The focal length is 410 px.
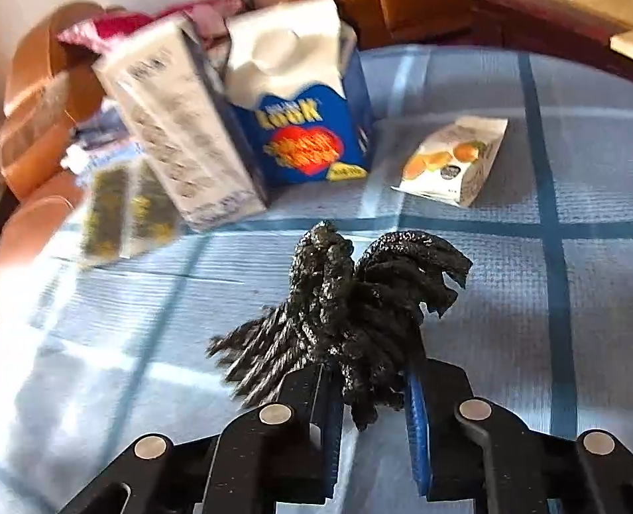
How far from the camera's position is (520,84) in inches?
10.38

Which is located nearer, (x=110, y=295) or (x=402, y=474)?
(x=402, y=474)

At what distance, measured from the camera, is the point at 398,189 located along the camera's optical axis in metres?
0.225

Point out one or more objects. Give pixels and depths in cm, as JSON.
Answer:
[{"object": "wooden coffee table", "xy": [631, 4], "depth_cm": 71.8}, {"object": "black scrubber", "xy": [353, 308], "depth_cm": 11.3}]

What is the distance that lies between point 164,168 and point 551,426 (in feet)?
0.791

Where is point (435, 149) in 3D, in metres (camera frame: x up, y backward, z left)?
(0.062, -0.222, -0.067)

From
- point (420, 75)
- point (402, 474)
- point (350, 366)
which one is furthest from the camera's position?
point (420, 75)

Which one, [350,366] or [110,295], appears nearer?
[350,366]

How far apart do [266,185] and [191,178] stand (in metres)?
0.053

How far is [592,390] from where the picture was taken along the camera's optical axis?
130 mm

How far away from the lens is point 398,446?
0.480ft

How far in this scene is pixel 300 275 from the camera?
11.6 cm

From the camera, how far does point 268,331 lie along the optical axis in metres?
0.135

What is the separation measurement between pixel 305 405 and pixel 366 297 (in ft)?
0.128

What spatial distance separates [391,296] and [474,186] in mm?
130

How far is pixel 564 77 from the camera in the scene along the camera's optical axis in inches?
10.03

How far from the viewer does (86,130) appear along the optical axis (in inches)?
35.11

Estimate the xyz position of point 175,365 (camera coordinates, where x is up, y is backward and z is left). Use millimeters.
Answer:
(-58, -206, 76)
